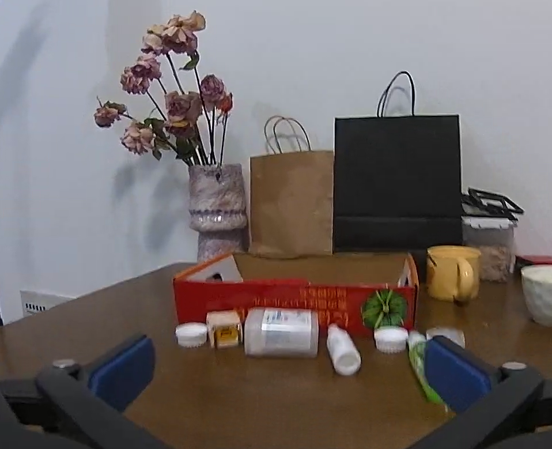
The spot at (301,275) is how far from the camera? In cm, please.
about 77.4 centimetres

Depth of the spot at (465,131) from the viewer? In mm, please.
about 845 millimetres

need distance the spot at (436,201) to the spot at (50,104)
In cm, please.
about 122.8 centimetres

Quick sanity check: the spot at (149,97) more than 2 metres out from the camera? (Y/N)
N

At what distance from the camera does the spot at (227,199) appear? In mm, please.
about 949 millimetres

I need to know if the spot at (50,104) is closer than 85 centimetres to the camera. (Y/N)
N

